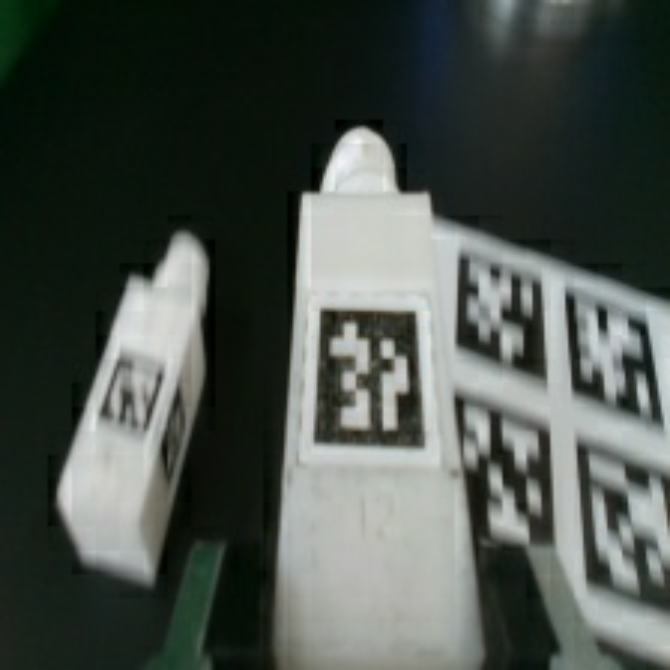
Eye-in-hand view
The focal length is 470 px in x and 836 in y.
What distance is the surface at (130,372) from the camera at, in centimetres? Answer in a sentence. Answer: The range from the camera to the surface at (130,372) is 19 cm.
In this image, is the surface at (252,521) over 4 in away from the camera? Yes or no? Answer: yes
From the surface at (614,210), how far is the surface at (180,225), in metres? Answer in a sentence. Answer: The distance from the surface at (614,210) to the surface at (180,225) is 0.27 m.
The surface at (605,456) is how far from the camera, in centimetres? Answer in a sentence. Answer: Measured from the camera, the surface at (605,456) is 23 cm away.
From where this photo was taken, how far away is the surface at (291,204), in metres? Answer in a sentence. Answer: Looking through the camera, the surface at (291,204) is about 0.28 m away.
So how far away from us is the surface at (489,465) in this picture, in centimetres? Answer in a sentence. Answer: From the viewpoint of this photo, the surface at (489,465) is 23 cm away.
